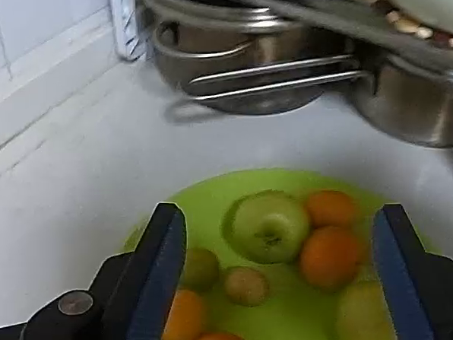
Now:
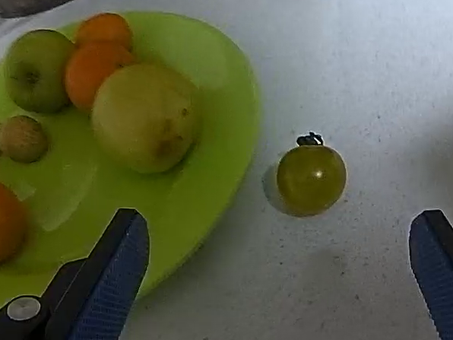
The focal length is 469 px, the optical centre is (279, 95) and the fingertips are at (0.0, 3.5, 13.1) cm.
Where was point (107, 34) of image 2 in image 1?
[339, 216]
